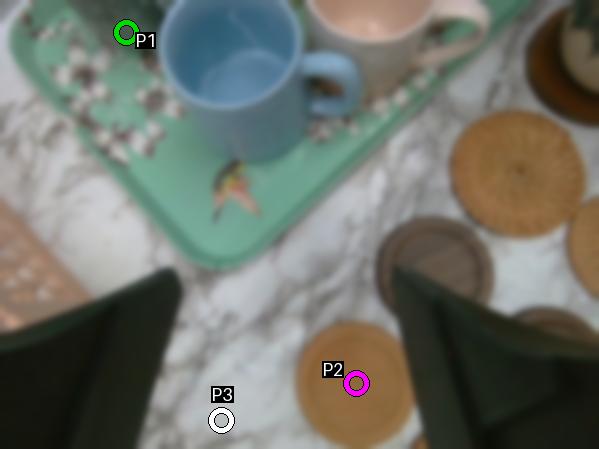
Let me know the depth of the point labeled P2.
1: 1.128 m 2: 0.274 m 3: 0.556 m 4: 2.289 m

2: 0.274 m

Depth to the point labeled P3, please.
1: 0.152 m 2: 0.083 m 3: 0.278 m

3: 0.278 m

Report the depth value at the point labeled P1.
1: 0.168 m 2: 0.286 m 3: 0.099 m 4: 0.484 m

2: 0.286 m

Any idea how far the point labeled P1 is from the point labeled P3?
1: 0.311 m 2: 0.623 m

1: 0.311 m

